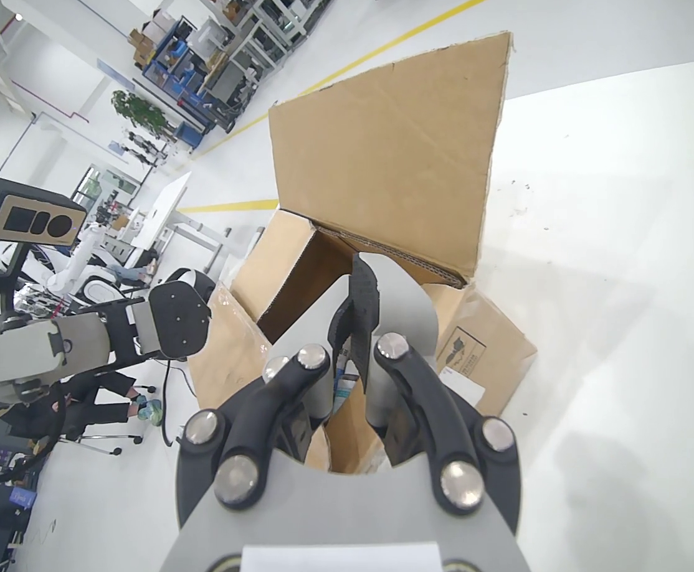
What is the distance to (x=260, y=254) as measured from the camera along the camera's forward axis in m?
0.374

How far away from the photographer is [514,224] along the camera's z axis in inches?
13.04

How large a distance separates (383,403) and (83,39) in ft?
21.684

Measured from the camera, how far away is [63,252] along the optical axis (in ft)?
5.690

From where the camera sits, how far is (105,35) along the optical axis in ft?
13.484

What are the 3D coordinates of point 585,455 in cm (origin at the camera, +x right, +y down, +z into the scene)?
(18.7, 13.4, 21.6)

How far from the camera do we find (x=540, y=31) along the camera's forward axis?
1226 millimetres

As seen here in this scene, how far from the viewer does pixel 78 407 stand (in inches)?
73.54

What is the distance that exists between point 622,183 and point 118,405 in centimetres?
263.7

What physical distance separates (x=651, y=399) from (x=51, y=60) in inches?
303.19

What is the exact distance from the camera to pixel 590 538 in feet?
0.638

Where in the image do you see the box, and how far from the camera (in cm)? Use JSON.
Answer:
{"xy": [392, 147], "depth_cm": 19.0}

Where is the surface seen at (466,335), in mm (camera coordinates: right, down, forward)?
(76, 32, 187)

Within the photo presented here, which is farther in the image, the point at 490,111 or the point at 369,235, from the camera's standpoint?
the point at 369,235

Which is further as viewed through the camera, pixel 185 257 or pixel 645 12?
pixel 185 257

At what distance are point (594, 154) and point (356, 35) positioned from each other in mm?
3477

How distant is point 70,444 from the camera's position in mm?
3202

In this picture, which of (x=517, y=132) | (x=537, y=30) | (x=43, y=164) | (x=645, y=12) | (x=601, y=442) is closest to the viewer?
(x=601, y=442)
